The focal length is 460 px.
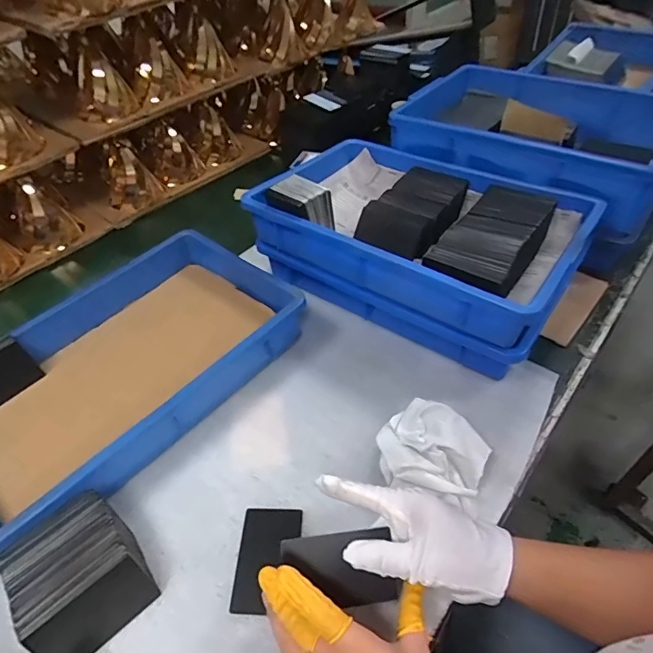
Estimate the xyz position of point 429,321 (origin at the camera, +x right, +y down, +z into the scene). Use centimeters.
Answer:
(10.9, -0.6, 49.0)

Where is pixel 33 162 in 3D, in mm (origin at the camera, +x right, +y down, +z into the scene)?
(-402, -225, 630)

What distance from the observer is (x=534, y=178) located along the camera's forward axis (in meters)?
0.560

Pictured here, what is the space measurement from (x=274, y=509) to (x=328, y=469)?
62mm

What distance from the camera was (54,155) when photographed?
0.645 meters

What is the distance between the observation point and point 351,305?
577 millimetres

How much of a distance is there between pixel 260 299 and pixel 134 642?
0.360 meters

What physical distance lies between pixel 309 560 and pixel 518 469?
215 millimetres

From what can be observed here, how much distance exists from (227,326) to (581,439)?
43.38 inches

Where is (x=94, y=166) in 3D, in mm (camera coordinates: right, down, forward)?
(-442, -306, 879)

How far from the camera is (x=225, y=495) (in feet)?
1.441

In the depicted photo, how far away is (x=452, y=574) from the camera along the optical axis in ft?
1.082

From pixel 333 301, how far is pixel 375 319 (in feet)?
0.210

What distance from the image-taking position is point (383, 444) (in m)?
0.432

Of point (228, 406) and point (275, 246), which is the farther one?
point (275, 246)

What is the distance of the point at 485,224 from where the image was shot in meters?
0.531

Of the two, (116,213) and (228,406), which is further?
(116,213)

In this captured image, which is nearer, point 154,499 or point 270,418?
point 154,499

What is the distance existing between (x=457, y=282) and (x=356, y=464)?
0.202 meters

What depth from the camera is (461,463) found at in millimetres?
415

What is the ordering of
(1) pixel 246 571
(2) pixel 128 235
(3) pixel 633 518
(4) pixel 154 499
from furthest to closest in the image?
(3) pixel 633 518
(2) pixel 128 235
(4) pixel 154 499
(1) pixel 246 571

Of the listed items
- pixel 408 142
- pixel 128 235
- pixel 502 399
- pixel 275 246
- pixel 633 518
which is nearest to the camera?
pixel 502 399

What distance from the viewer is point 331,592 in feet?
1.121
